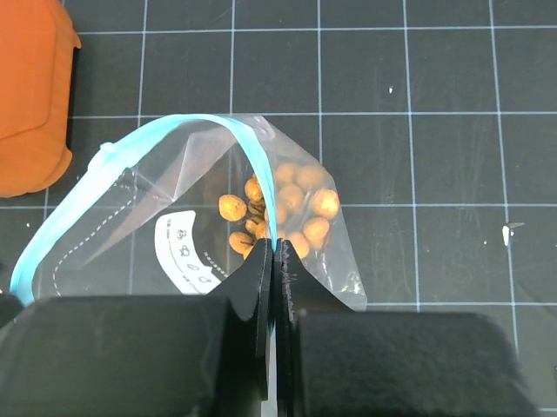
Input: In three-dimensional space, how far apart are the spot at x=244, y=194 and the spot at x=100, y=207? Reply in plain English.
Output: It's about 16.4 cm.
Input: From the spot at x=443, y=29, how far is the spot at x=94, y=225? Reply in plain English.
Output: Around 47.0 cm, point to point.
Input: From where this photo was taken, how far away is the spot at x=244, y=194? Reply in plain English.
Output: 38.0 cm.
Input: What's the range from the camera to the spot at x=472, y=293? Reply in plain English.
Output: Approximately 36.8 cm.
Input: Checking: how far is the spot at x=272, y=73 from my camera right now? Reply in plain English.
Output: The spot at x=272, y=73 sits about 40.3 cm away.
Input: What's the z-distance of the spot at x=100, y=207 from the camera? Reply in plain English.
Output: Maybe 38.3 cm.
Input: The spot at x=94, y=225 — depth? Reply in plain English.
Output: Estimated at 38.3 cm.
